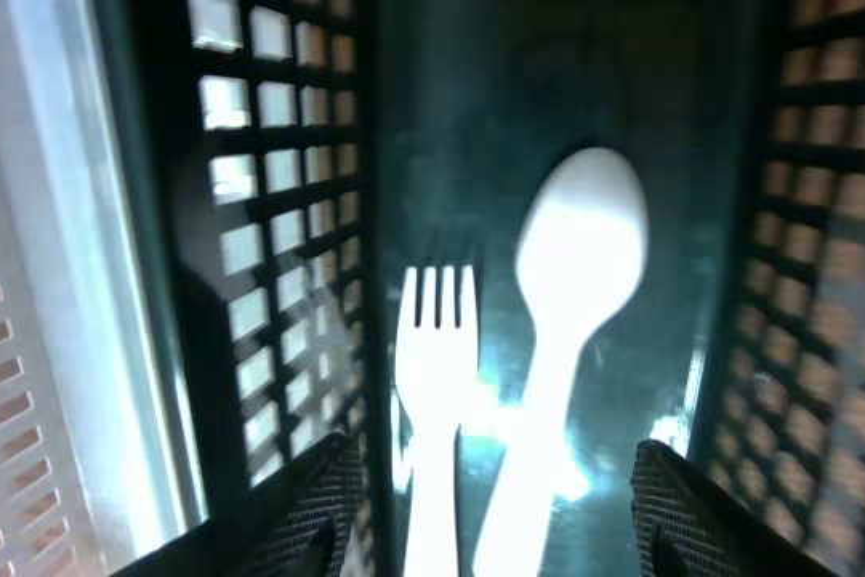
In image space, the end effector points at the white plastic utensil at 599,191 after moving up.
Ignoring sideways offset, the white fork at 436,343 is ahead of the fingertips along the tool axis by 0.07 meters.
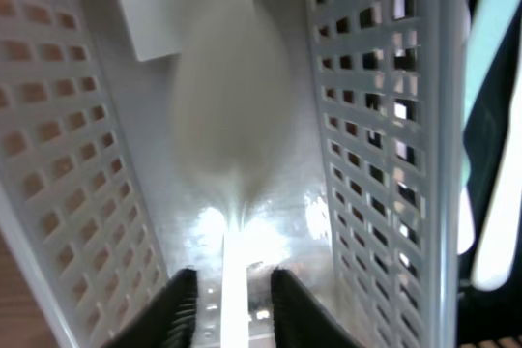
Ignoring sideways offset, the white fork at 493,262 is ahead of the fingertips along the tool axis by 0.08 meters.
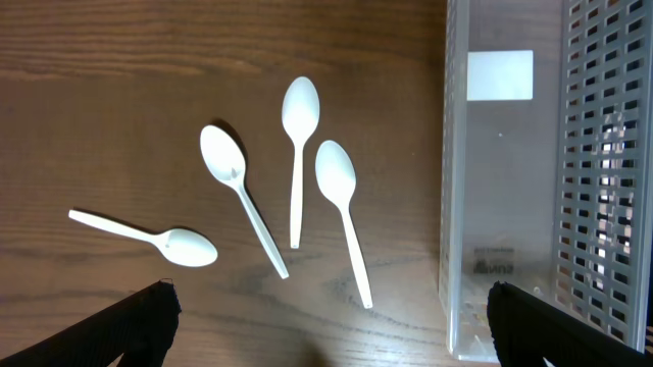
Ignoring sideways offset, the white plastic utensil at 220,151 is ahead of the fingertips along the tool axis by 0.23 meters.
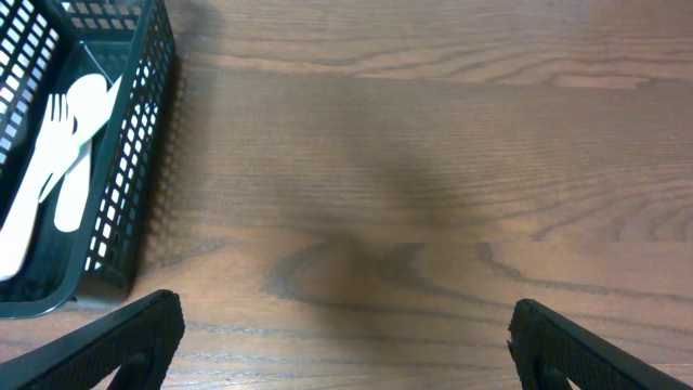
Ignoring sideways offset, the black basket at 68,38 is ahead of the fingertips along the tool axis by 0.30 meters.
